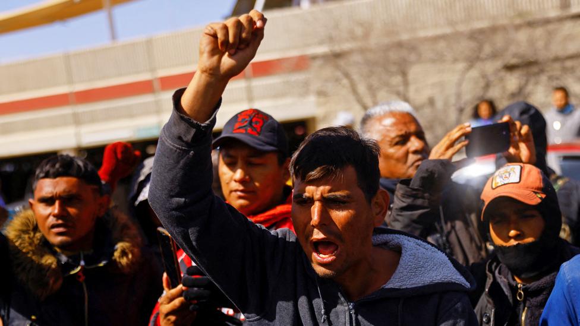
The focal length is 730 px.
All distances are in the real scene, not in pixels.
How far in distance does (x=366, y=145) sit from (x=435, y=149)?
128cm

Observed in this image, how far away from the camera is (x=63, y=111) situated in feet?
68.8

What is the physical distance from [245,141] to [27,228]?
1.26m

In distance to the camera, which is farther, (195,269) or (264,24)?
(195,269)

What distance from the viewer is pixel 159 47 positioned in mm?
19703

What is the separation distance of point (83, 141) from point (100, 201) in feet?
57.1

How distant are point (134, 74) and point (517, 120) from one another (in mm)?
16821

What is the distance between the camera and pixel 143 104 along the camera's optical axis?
65.6 feet

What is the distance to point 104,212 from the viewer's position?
13.5 ft

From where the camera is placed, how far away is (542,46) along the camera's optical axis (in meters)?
15.6

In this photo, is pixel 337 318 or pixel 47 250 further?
pixel 47 250

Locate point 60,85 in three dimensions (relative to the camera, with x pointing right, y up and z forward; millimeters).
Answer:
(-6628, 2235, 21000)

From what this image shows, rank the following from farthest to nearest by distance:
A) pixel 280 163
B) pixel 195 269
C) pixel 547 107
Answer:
pixel 547 107 → pixel 280 163 → pixel 195 269

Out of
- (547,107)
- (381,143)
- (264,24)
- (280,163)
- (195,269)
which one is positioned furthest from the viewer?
(547,107)

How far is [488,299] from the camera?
3.43 metres

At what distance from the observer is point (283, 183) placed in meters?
3.65

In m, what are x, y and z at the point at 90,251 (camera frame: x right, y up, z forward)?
(-1.07, -0.48, 3.90)

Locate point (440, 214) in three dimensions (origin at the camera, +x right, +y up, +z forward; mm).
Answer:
(885, -305, 4281)

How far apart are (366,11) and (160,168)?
15545 mm

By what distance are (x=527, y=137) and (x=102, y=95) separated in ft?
58.4

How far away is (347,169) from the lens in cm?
251

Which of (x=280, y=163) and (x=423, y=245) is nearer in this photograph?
(x=423, y=245)

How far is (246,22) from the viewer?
2236mm
